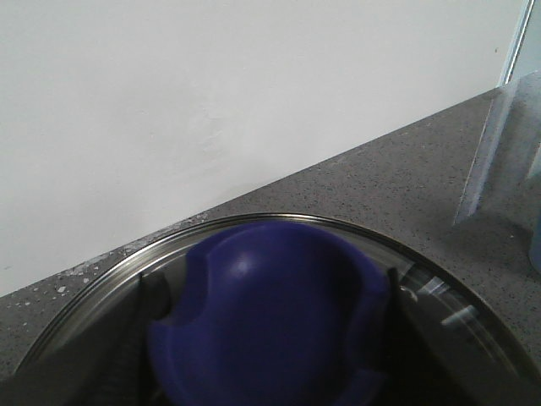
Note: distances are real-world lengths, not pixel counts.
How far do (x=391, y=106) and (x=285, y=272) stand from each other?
463mm

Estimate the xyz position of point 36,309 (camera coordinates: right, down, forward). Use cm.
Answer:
(-19.5, 10.4, 34.8)

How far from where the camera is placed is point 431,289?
0.539 ft

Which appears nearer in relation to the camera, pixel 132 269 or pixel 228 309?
pixel 228 309

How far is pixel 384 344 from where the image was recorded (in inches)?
3.77

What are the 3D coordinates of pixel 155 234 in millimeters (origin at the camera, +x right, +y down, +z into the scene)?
(-115, 50, 415)

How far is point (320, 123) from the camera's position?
478 mm

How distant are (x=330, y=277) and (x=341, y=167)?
38.9cm

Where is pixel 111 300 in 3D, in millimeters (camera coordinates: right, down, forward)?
(-64, 47, 168)

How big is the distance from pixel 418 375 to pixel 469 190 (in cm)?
41.5

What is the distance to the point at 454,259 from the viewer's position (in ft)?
1.213

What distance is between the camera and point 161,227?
0.423 meters

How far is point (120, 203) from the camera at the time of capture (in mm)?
380

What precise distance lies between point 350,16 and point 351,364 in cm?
39.6

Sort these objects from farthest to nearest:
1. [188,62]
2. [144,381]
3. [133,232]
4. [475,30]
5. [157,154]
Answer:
[475,30] > [133,232] > [157,154] > [188,62] > [144,381]

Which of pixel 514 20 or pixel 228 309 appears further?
pixel 514 20

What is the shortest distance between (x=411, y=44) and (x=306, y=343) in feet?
1.546

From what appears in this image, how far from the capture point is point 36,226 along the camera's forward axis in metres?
0.346

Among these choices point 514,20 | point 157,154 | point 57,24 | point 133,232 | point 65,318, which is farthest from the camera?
point 514,20

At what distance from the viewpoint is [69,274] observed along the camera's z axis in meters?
0.377

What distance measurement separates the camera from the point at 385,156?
505mm

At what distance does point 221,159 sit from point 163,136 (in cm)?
7.1

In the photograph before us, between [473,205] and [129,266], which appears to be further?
[473,205]
